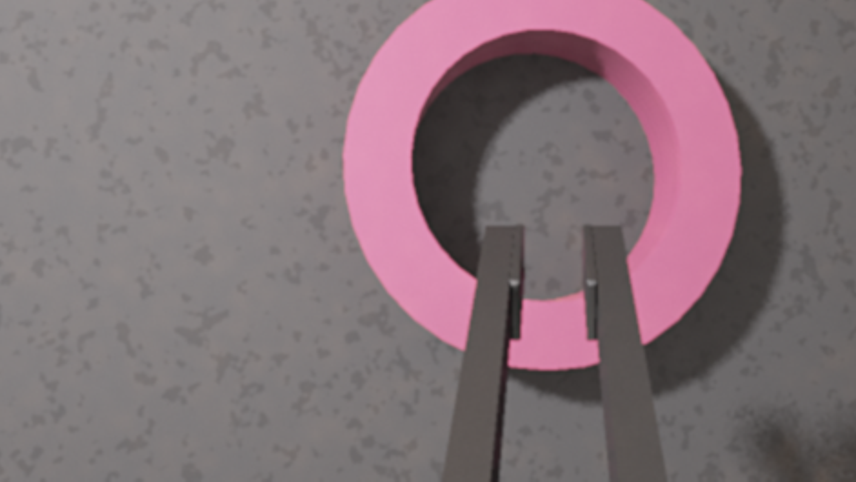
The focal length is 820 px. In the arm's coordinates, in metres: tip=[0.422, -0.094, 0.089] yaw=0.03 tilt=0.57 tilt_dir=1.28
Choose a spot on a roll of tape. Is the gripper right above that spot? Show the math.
Roll of tape: pixel (587, 40)
Where the gripper would land: (493, 266)
Error right in the image ≈ 0.024 m
Error up in the image ≈ 0.064 m
Image right, in the arm's axes = (cos(yaw), sin(yaw)) = (cos(0.03), sin(0.03)) = (1.000, 0.030)
Image up, in the arm's axes = (-sin(yaw), cos(yaw)) = (-0.030, 1.000)
Move = error right × image right + error up × image up = 0.024 × (1.000, 0.030) + 0.064 × (-0.030, 1.000) = (0.022, 0.065) m
Goal = tip + move = (0.422, -0.094) + (0.022, 0.065) = (0.444, -0.029) m
Distance to move = √(0.022² + 0.065²) = 0.069 m
Lined up (within 0.02 m)? 0.069 ≥ 0.02, so no
